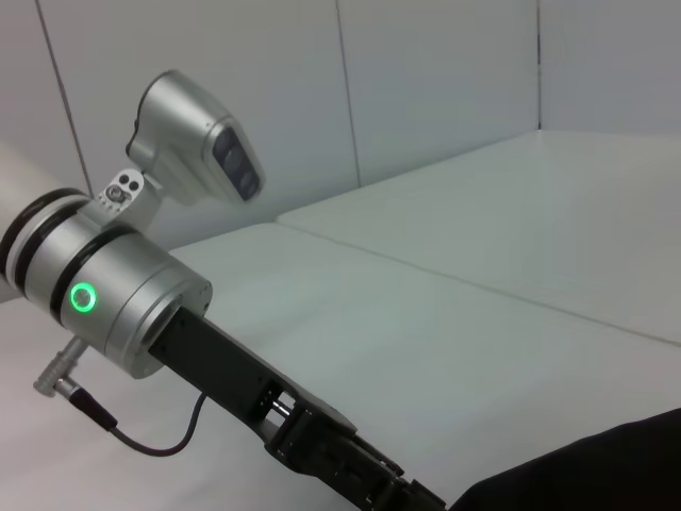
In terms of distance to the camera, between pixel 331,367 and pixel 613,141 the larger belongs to pixel 613,141.
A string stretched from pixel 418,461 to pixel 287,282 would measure 33.7 cm.
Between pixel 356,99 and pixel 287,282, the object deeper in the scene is pixel 356,99.
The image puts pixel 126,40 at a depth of 80.4 cm.
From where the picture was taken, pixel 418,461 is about 37.8 cm away.
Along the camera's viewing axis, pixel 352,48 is 97.4 cm out.
